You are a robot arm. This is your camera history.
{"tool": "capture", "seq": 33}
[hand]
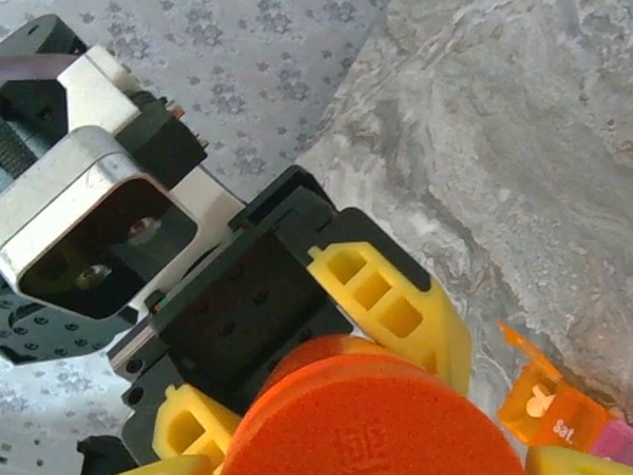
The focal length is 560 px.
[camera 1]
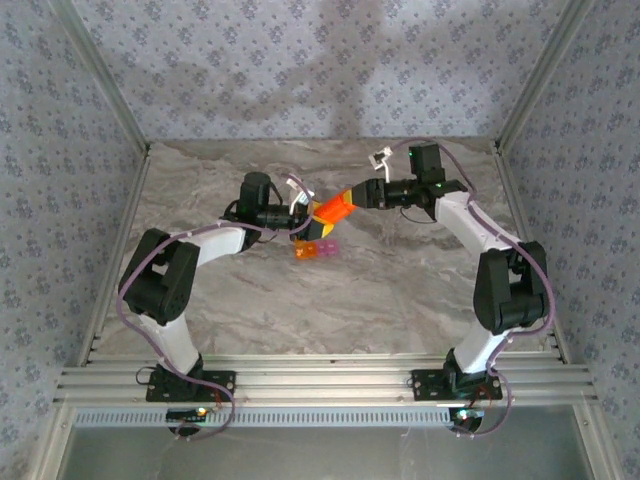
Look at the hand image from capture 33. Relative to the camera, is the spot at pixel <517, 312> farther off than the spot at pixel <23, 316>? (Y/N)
Y
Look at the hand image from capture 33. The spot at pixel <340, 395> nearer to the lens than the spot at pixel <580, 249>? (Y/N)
Y
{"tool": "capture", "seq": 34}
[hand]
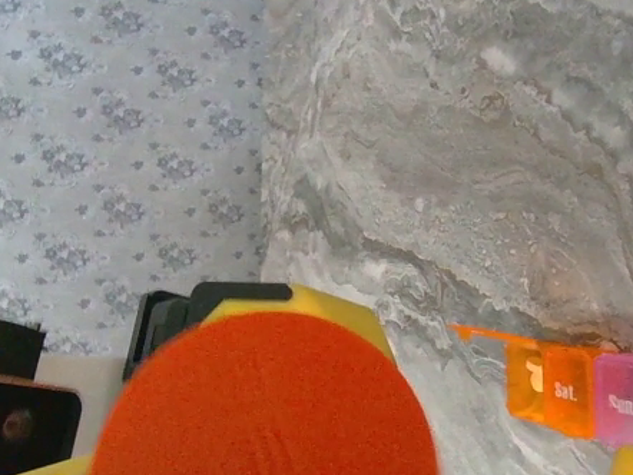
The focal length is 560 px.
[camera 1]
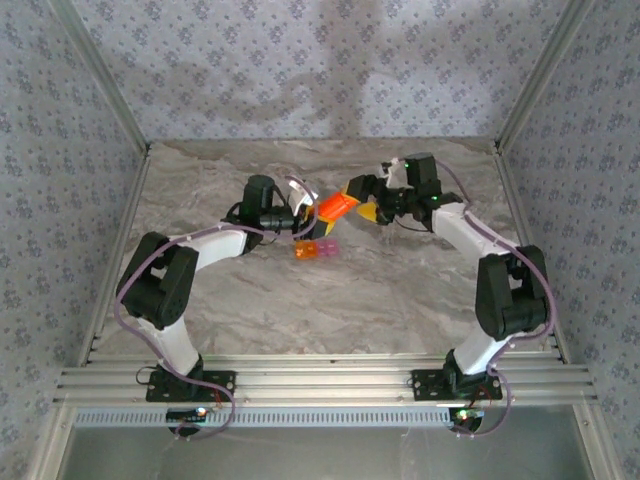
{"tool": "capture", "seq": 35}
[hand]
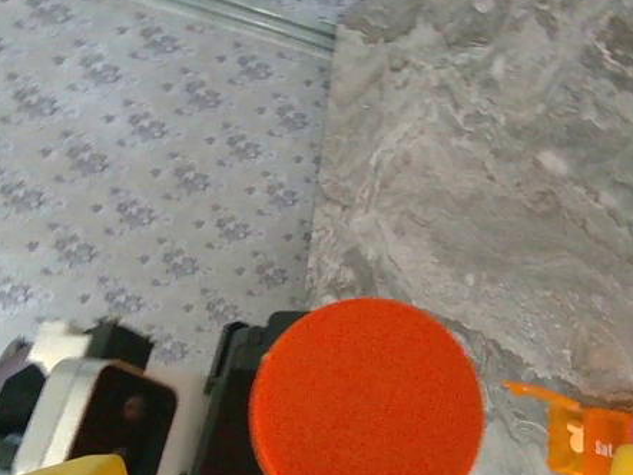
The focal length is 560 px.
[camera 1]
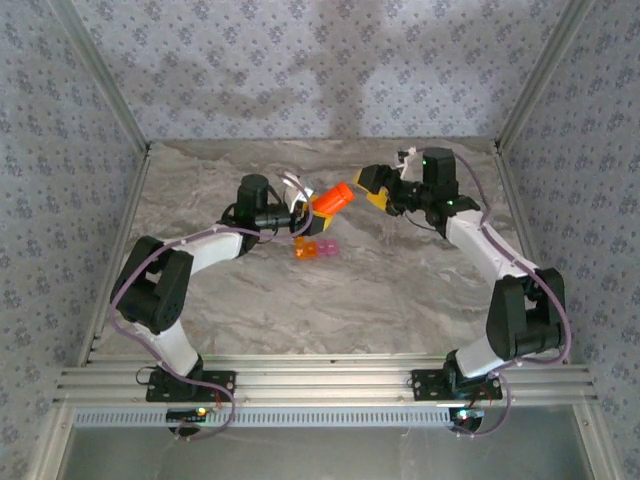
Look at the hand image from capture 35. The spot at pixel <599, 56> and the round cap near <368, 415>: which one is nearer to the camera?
the round cap near <368, 415>
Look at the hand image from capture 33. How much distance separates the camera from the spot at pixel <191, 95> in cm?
71.6 cm
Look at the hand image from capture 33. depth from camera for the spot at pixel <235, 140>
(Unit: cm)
75.5 cm
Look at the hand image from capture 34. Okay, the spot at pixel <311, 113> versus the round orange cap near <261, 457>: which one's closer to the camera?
the round orange cap near <261, 457>
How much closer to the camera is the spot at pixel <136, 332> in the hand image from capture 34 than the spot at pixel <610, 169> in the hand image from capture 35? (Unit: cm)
12.1 cm
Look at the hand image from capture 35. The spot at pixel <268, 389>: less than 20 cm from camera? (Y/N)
Y
